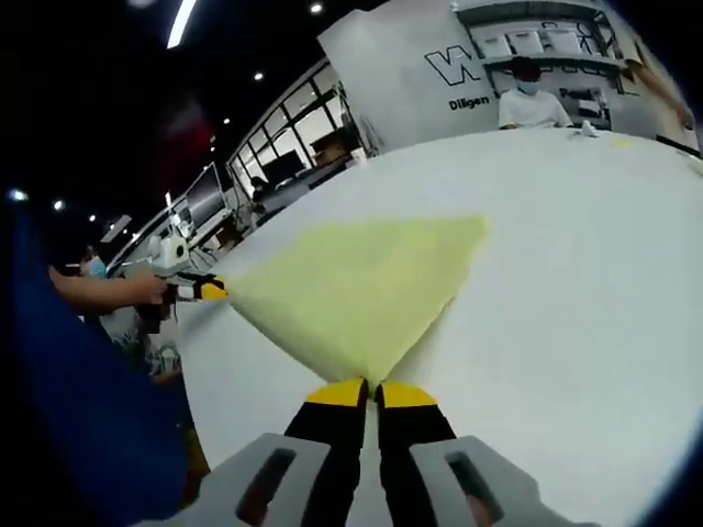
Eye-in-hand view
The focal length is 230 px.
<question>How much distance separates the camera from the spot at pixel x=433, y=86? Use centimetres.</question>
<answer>185.8</answer>
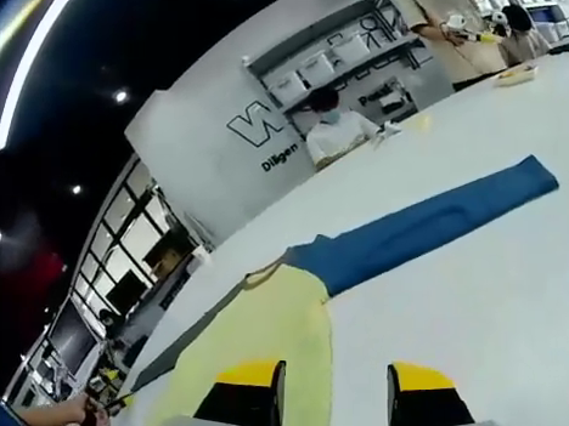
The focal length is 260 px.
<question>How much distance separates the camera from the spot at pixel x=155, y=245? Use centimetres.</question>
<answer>380.4</answer>
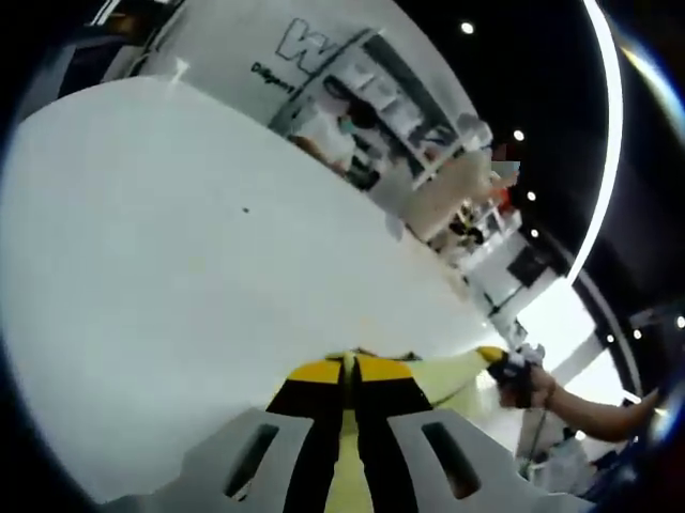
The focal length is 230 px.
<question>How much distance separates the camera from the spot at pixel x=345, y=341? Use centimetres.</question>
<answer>25.7</answer>
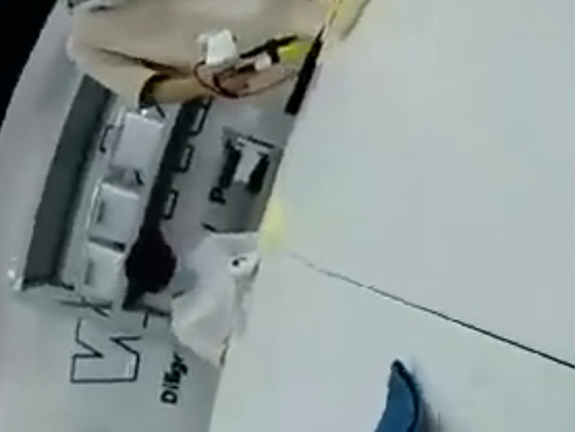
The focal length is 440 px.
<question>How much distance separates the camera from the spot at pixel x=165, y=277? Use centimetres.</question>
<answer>161.7</answer>
